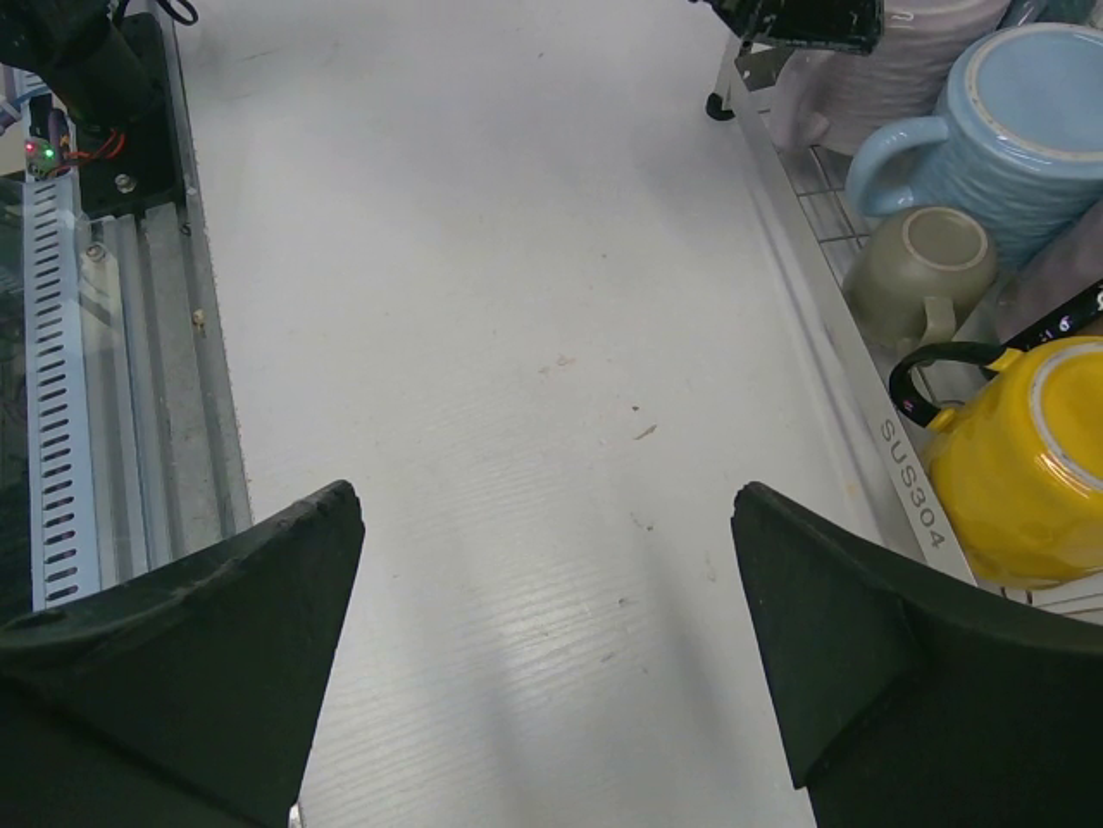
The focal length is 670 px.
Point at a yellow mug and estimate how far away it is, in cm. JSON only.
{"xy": [1012, 457], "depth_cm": 25.5}
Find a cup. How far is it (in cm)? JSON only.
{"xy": [921, 275], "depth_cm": 32.1}
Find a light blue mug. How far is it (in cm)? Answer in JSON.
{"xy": [1009, 145], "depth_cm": 30.9}
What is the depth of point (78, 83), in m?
0.458
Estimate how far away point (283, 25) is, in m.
0.544
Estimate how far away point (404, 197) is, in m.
0.469
